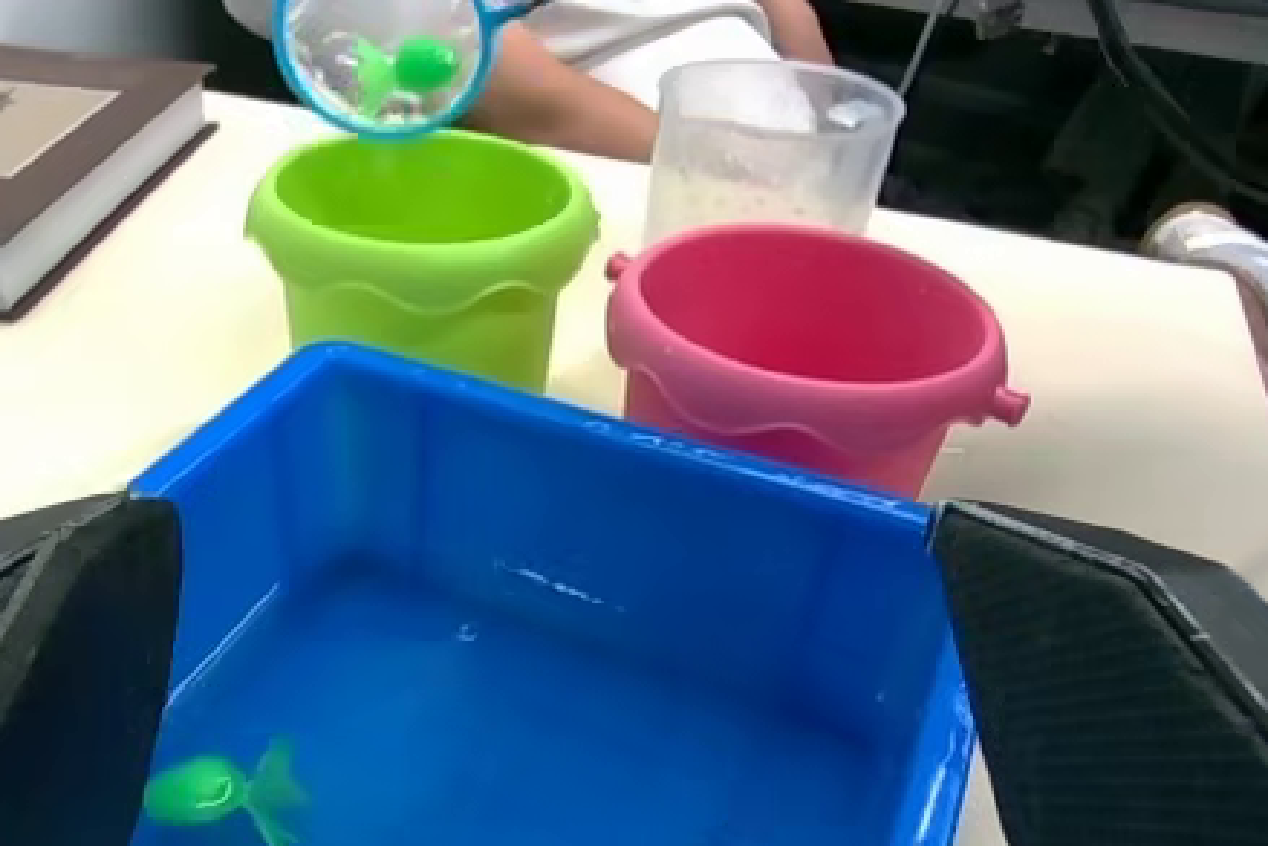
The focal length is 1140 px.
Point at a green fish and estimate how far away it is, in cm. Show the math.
Pixel: (203, 789)
Opposite edges: (173, 766), (301, 805)
Size in pixels = √((301 - 173)² + (805 - 766)²) = 134 px
Actual size ≈ 3.1 cm
Distance = focal length × actual size / size in pixels = 1140 × 3.1 / 134 = 26.4 cm
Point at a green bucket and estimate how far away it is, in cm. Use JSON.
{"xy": [469, 212], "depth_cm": 41.2}
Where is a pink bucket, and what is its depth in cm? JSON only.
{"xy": [827, 350], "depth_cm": 36.8}
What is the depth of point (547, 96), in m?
0.840
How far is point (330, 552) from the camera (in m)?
0.329
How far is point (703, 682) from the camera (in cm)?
29.8
